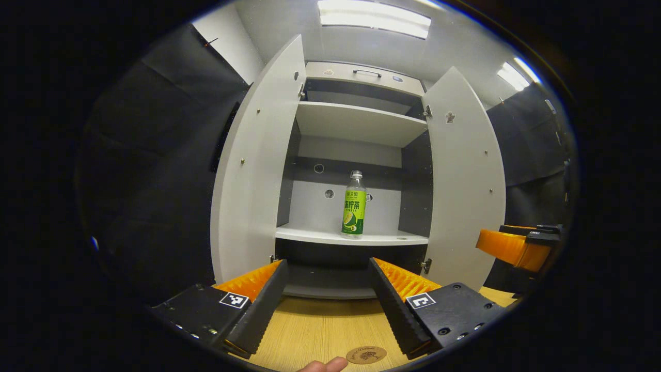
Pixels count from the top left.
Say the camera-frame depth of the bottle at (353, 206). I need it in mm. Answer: Maybe 433 mm.
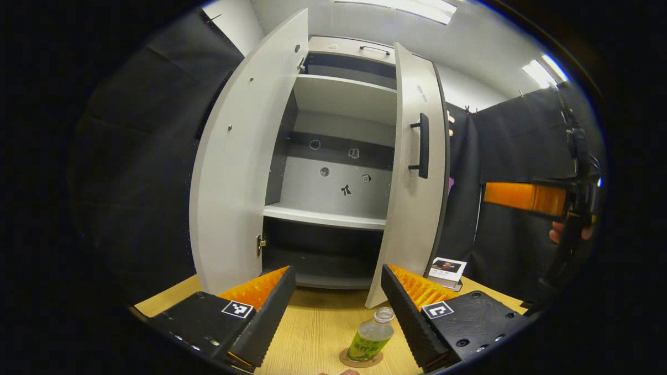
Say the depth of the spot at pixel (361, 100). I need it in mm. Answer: Maybe 534 mm.
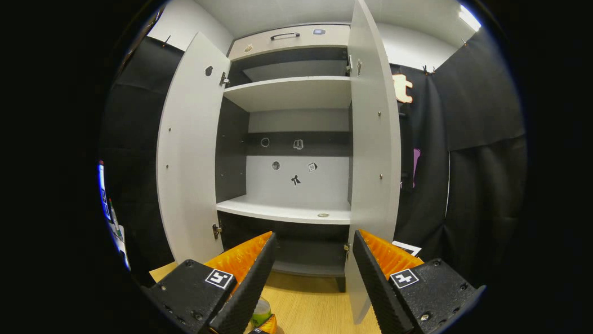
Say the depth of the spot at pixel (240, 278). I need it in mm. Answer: Maybe 75 mm.
